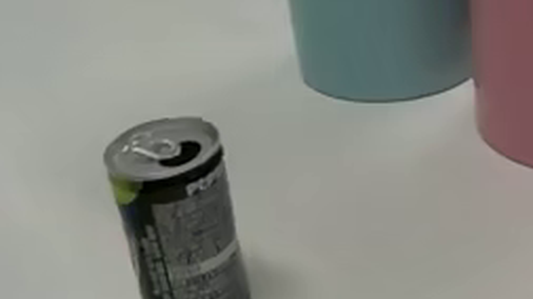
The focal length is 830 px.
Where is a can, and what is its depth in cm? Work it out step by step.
Location: (180, 234)
Opposite edges: (129, 249), (235, 222)
Size in the image = sqrt((235 - 129)^2 + (249 - 222)^2) = 109 px
Real size: about 4.9 cm
Distance from the camera = focal length * real size / size in the image = 830 * 4.9 / 109 = 37.3 cm
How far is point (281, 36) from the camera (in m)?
0.743
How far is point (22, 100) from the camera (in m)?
0.668
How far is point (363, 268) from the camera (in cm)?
44.7
